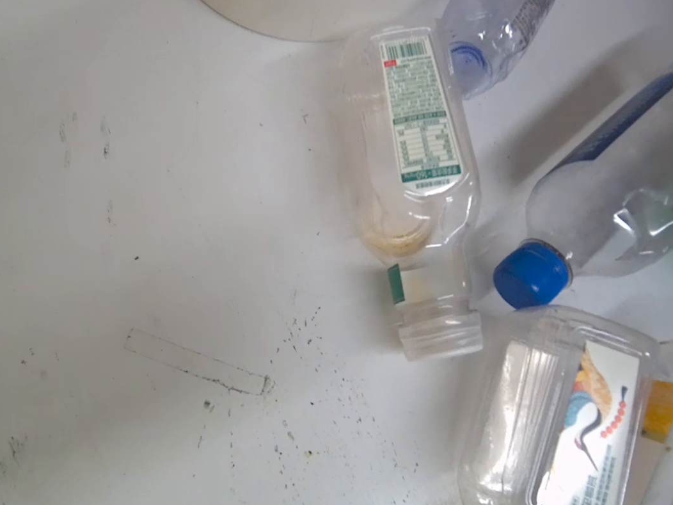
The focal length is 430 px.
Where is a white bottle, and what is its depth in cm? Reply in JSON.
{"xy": [405, 144], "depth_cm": 20.6}
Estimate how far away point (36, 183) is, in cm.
26.2
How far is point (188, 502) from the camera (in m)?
0.234
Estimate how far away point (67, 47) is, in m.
0.276
